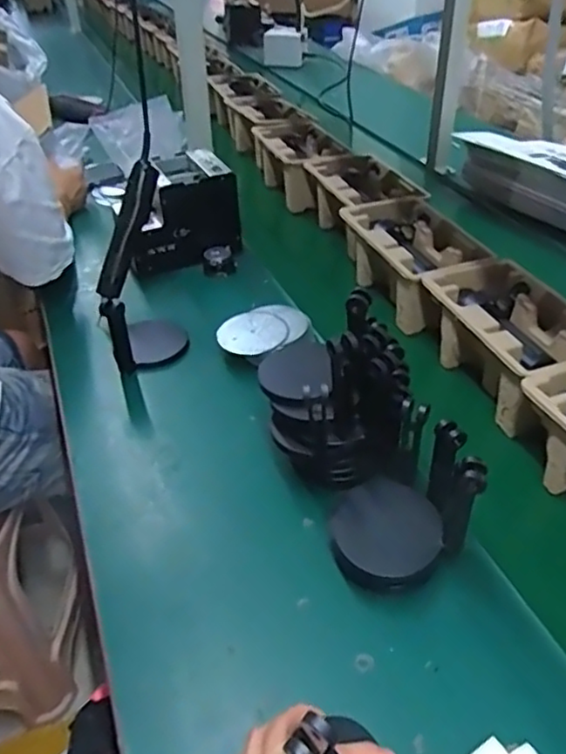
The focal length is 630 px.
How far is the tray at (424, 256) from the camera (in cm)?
95.4
